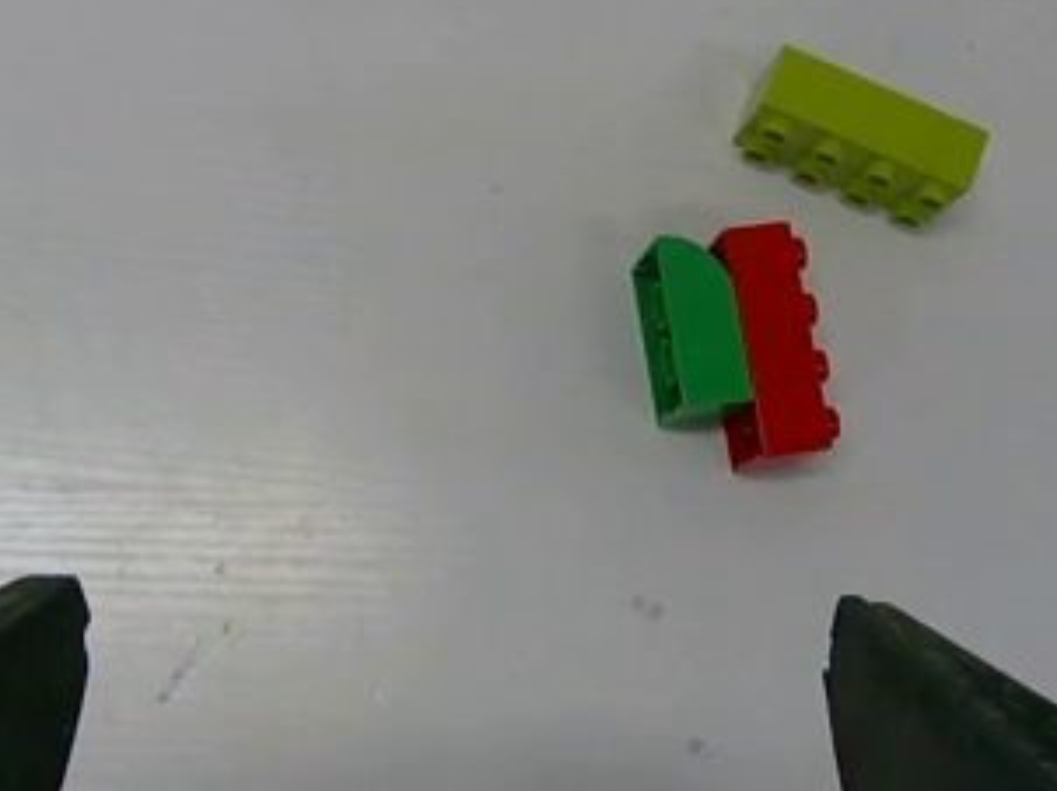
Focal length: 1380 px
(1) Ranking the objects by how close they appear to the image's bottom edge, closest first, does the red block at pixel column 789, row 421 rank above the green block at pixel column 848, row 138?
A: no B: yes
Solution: B
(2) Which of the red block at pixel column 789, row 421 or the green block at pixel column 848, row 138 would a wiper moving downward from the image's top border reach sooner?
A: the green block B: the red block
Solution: A
